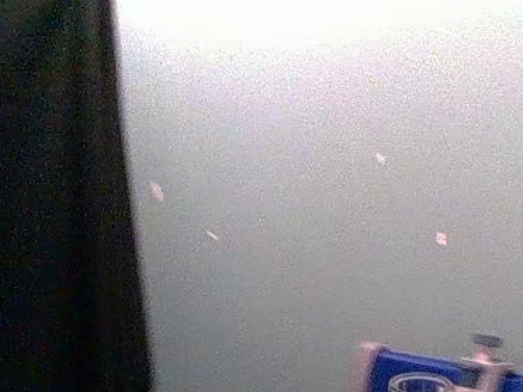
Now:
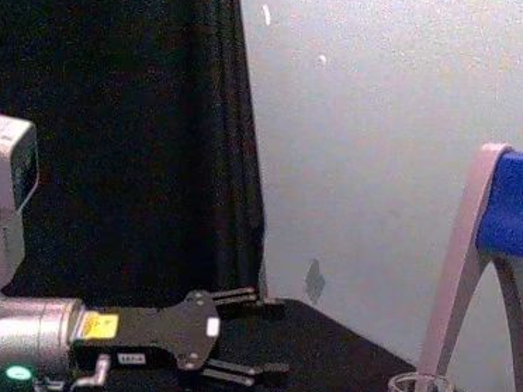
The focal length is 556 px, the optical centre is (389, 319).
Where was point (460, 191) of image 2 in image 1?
[345, 362]
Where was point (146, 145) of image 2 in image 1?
[28, 313]
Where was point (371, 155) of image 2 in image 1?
[262, 324]
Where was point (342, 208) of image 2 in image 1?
[234, 371]
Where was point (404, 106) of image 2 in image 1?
[290, 285]
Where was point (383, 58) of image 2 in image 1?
[269, 243]
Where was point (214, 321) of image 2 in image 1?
out of view
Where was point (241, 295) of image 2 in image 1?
out of view
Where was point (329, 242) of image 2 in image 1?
out of view
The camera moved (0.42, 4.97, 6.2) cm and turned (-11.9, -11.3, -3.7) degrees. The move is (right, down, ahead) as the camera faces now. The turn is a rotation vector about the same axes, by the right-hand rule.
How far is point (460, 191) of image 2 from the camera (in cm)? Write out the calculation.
Match in image 1: (345, 362)
Lens distortion: small
Without the rotation = (345, 362) rotated by (11.9, 11.3, 3.7) degrees = (457, 246)
Parallax in y = 246 - 191 = 55 px
Pixels from centre = 246 - 319 = -73 px
Depth = (focal length * move down - pixels from centre * move ahead) / parallax = (556 * 4.97 - (-73) * 6.2) / 55 = (2763.32 - (-452.6)) / 55 = 3215.92 / 55 = 58.5 cm
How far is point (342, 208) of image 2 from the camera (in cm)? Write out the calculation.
Match in image 1: (234, 371)
Lens distortion: small
Without the rotation = (234, 371) rotated by (11.9, 11.3, 3.7) degrees = (348, 249)
Parallax in y = 249 - 208 = 41 px
Pixels from centre = 249 - 319 = -70 px
Depth = (focal length * move down - pixels from centre * move ahead) / parallax = (556 * 4.97 - (-70) * 6.2) / 41 = (2763.32 - (-434)) / 41 = 3197.32 / 41 = 78.0 cm
